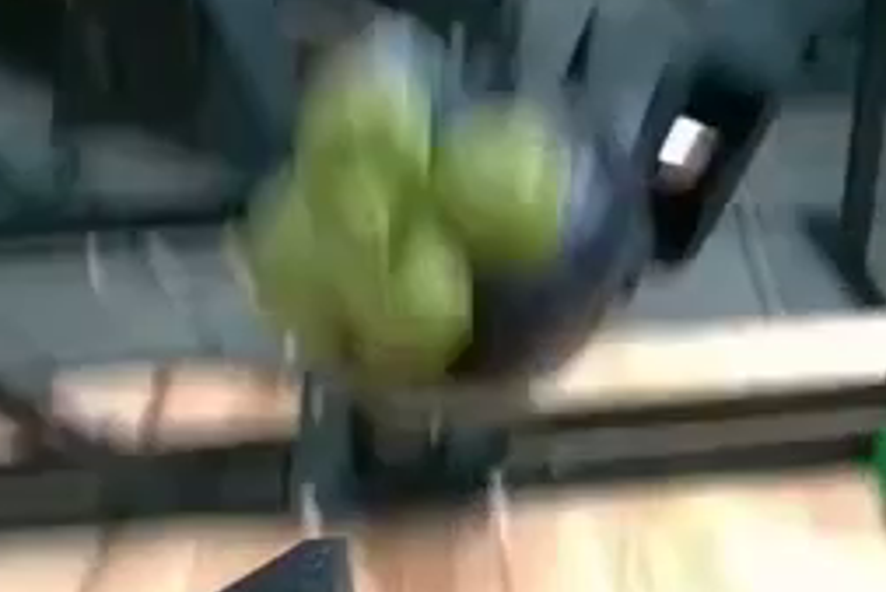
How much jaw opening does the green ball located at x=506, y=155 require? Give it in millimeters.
Approx. 22mm
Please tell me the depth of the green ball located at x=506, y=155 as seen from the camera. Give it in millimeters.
Approx. 180mm
